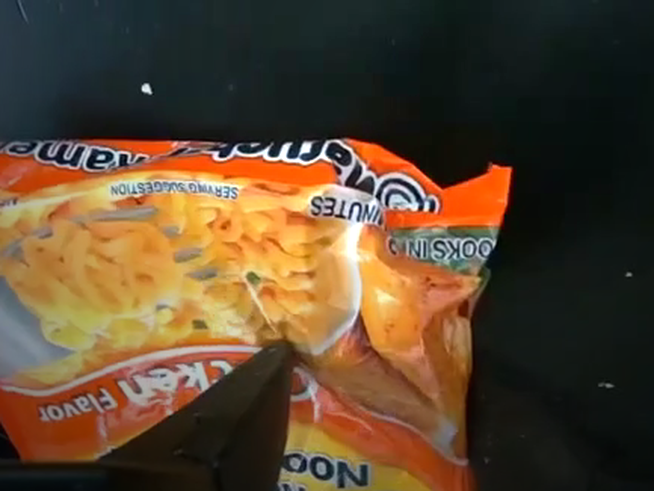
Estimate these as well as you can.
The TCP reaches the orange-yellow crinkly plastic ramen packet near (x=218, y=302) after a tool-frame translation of 1.3in left, 0.6in up and 0.2in back.
